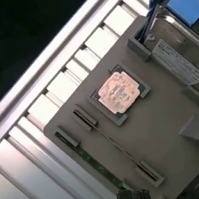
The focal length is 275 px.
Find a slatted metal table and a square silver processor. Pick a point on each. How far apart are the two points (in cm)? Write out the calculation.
Slatted metal table: at (33, 166), depth ≈ 37.1 cm
Square silver processor: at (119, 91), depth ≈ 35.1 cm
Offset in the image plane ≈ 15.4 cm
Depth offset = 37.1 − 35.1 = 2.0 cm
Distance = √(offset in the image plane² + depth offset²) = √(15.4² + 2.0²) = 15.5 cm
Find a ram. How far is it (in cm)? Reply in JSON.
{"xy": [115, 143], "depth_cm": 33.6}
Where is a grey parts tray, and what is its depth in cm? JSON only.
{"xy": [178, 104], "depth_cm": 36.4}
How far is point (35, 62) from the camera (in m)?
0.374
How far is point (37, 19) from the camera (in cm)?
120.7
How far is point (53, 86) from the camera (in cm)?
37.3
